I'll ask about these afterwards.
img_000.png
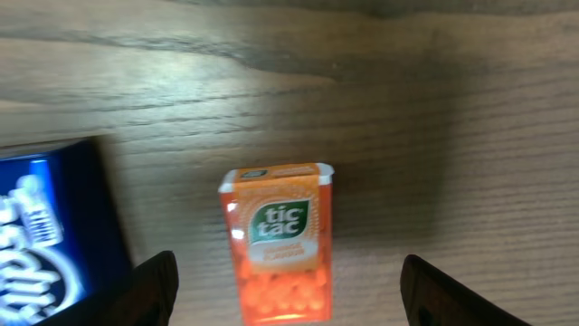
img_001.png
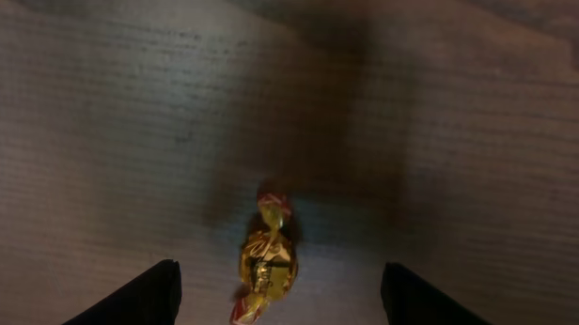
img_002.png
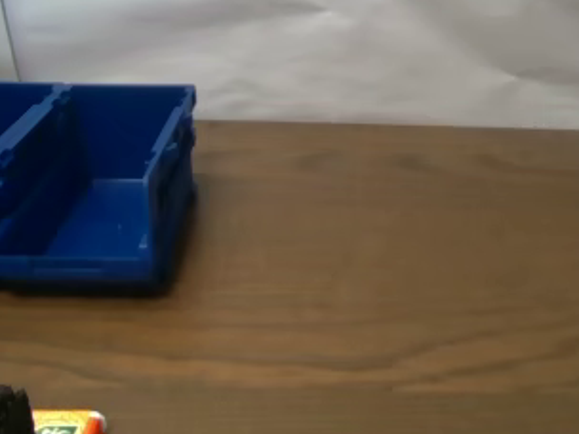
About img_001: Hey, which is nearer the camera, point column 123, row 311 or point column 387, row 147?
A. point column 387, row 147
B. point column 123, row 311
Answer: B
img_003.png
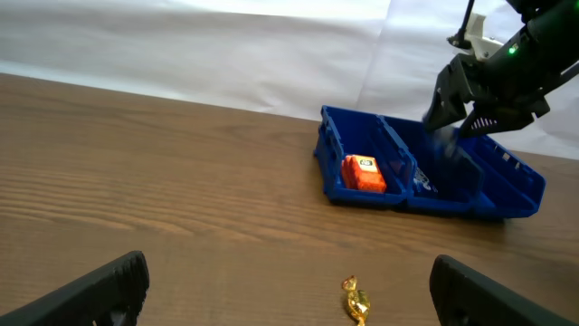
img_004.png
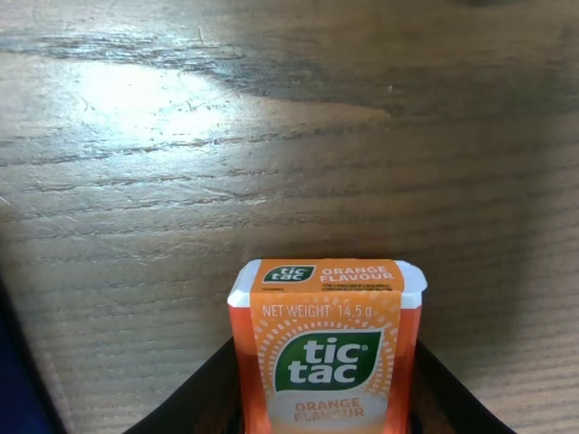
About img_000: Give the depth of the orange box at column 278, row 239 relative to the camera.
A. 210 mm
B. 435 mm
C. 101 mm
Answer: C
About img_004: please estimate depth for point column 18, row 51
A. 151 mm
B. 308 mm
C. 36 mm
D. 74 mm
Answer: D
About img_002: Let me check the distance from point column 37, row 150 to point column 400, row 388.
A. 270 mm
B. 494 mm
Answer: A
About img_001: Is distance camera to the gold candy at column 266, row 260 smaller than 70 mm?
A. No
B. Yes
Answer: A
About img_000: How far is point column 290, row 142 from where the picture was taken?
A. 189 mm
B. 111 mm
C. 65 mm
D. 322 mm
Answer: B
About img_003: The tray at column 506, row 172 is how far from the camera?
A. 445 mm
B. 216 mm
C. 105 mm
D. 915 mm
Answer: A
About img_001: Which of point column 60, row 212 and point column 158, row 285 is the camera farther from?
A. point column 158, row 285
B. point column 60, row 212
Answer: B
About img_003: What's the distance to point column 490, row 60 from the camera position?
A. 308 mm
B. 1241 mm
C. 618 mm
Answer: A
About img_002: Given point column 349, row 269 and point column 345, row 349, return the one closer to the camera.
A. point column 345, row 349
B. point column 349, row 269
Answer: A
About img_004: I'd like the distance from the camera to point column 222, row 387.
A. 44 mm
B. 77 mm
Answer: B
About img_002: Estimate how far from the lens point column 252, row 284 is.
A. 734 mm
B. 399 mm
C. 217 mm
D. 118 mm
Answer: B
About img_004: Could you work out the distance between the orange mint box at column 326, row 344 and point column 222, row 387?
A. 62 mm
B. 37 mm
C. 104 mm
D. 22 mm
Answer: D
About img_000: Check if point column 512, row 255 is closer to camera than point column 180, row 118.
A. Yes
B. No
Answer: B
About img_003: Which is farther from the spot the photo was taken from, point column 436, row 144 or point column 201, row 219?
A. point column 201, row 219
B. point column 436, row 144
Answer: B
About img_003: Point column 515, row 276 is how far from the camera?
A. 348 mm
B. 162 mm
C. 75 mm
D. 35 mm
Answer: A
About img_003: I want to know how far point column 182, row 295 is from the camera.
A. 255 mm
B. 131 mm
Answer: A
